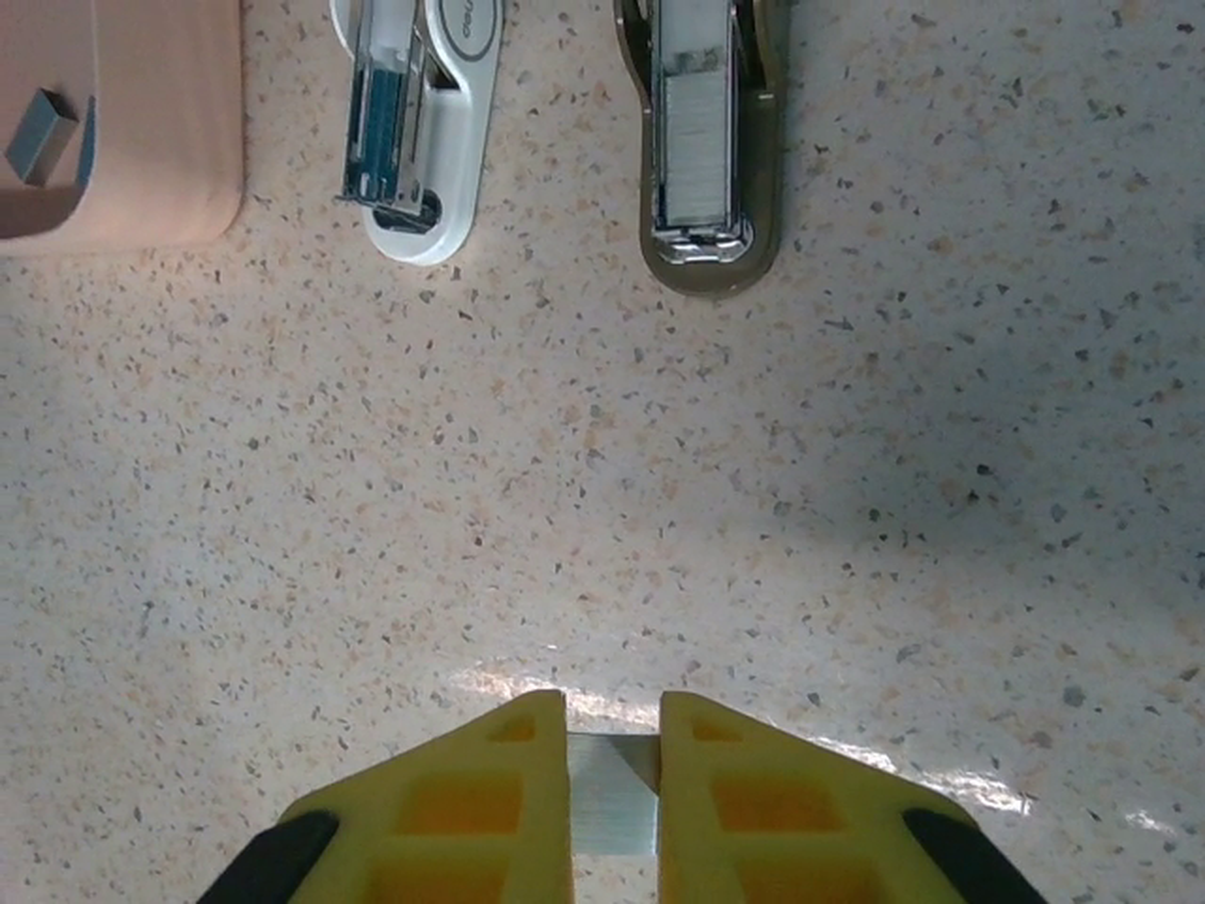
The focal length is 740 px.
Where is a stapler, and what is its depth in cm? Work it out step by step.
Location: (424, 55)
Endpoints: (349, 132), (486, 132)
Size in pixels = 486 - 349 = 137 px
Physical size ≈ 3.0 cm
Depth = focal length · physical size / size in pixels = 740 · 3.0 / 137 = 16.2 cm
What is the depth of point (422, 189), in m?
0.16
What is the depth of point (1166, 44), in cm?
12.0
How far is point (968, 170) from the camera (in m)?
0.13
